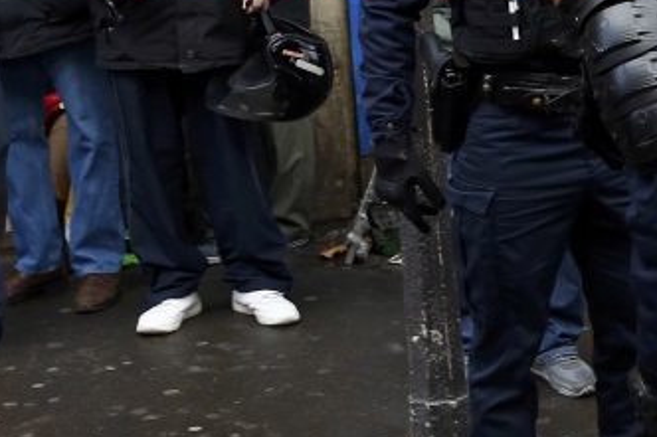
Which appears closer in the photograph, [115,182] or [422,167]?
[422,167]

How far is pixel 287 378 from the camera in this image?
5.98m

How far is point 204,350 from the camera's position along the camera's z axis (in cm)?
629

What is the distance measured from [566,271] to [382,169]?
1.75m

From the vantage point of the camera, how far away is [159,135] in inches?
257

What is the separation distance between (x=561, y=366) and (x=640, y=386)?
219 centimetres

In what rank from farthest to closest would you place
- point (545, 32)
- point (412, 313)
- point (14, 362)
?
point (14, 362) → point (412, 313) → point (545, 32)

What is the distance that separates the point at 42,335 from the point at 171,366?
2.13 feet

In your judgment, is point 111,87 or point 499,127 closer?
point 499,127

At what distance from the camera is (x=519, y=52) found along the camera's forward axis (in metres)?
4.16

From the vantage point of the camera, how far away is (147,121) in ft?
21.4

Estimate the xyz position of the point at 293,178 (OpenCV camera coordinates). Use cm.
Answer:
(-14, -16, 748)

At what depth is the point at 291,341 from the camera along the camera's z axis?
634 cm

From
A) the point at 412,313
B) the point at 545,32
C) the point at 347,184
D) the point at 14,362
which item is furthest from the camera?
the point at 347,184

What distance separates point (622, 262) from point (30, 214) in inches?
124

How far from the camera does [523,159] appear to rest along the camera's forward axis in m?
4.20

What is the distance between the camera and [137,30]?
641 cm

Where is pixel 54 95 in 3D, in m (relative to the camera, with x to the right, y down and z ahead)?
(-1.10, -0.49, 7.45)

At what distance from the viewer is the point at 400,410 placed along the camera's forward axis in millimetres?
5652

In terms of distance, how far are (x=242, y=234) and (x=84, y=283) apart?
2.25 ft

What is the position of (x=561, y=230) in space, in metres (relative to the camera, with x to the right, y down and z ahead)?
(0.53, 0.03, 4.27)

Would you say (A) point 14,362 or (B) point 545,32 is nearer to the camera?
(B) point 545,32

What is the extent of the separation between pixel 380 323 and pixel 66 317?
3.86 feet
